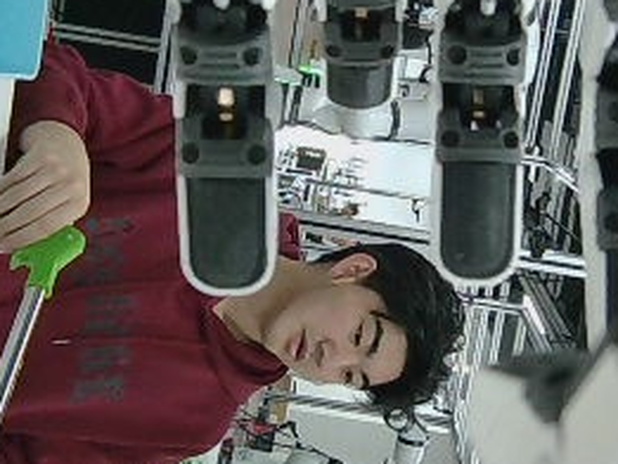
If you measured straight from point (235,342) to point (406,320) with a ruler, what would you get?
24.5 cm
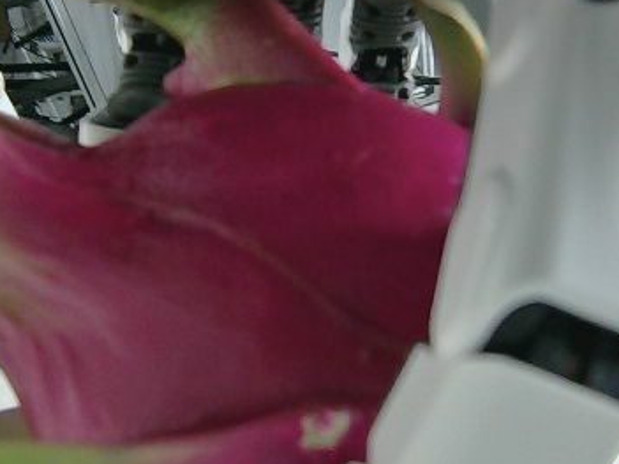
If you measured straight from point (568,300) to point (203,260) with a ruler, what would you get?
5.0 cm
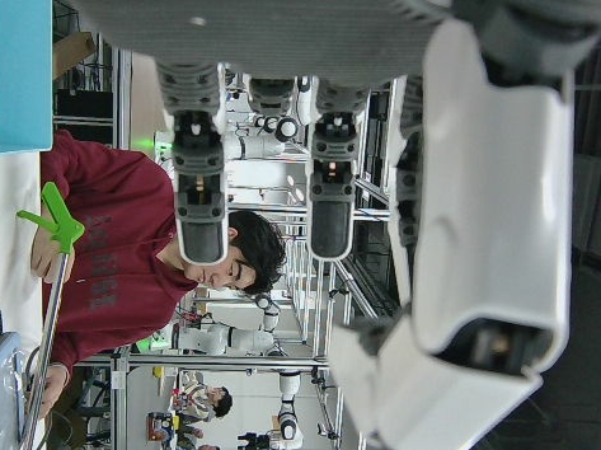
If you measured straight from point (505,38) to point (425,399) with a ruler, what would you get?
5.7 cm
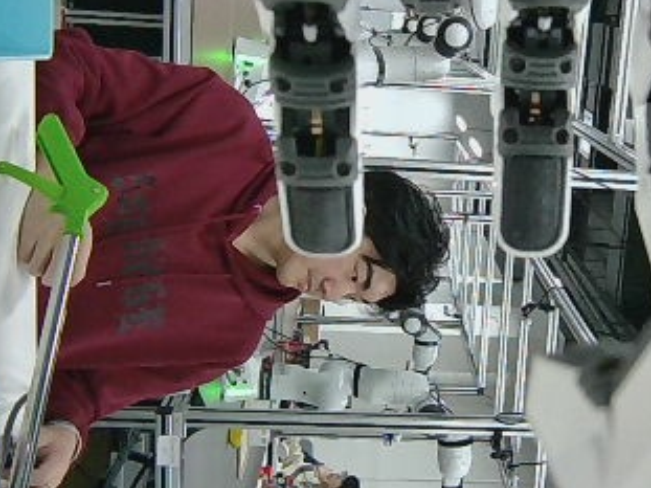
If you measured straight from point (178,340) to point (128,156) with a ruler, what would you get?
29.4 cm
